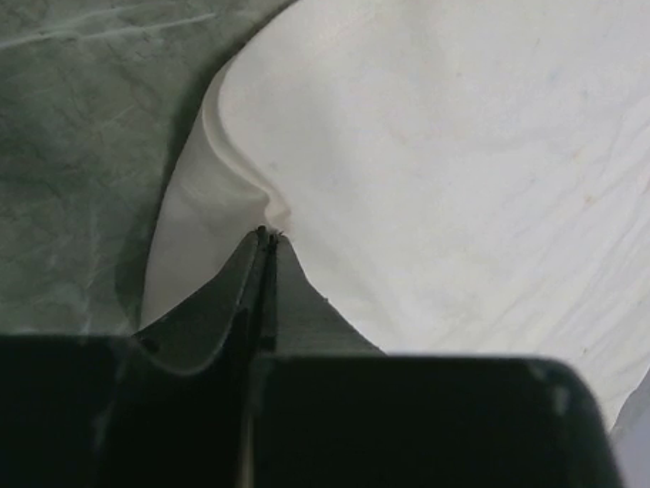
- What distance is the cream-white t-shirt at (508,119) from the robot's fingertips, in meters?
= 0.16
